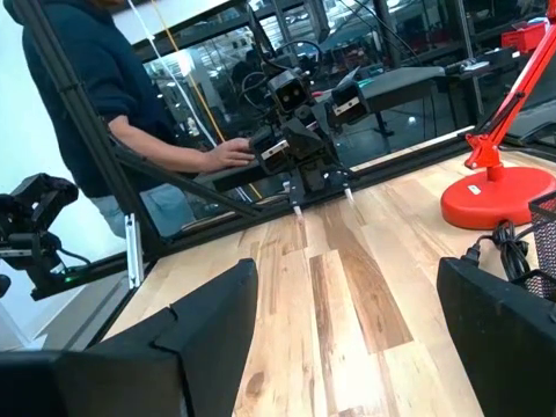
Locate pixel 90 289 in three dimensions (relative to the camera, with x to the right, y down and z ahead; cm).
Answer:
(-37.5, 16.3, 79.8)

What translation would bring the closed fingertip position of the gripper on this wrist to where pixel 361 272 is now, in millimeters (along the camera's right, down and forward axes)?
(86, 63, 362)

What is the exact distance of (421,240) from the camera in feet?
1.596

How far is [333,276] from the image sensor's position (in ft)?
1.596

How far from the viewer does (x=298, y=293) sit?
0.479 m

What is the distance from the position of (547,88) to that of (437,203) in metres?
3.843

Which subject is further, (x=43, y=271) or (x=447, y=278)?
(x=43, y=271)

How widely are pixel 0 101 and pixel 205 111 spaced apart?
4.969ft

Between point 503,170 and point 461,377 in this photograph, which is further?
point 503,170

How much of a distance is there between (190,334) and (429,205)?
0.570 meters

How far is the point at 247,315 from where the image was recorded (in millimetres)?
93

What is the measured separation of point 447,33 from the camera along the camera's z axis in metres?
3.363

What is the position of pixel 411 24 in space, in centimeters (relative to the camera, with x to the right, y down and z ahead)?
(124.5, -170.8, 337.1)

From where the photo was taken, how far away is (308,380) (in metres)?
0.337

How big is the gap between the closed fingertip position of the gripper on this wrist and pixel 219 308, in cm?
4.7

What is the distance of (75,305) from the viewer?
744 millimetres

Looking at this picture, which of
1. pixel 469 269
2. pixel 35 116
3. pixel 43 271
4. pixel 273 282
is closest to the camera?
pixel 469 269

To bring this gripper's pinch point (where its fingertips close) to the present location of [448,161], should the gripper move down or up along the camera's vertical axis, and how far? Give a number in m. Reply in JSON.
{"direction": "up", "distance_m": 0.113}

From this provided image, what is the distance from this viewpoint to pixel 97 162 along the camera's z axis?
2.429 feet

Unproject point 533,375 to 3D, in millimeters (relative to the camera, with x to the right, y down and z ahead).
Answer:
(46, 30, 63)

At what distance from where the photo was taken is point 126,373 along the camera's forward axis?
4.5 centimetres

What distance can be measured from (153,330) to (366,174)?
76.2 centimetres

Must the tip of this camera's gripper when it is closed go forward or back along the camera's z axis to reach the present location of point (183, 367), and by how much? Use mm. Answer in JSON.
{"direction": "back", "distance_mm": 47}

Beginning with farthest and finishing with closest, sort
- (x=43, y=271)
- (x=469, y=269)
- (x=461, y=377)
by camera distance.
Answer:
(x=43, y=271)
(x=461, y=377)
(x=469, y=269)

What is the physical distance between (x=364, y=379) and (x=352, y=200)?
0.438m

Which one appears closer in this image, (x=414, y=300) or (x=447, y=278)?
(x=447, y=278)

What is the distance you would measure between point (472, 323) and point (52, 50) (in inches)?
31.28
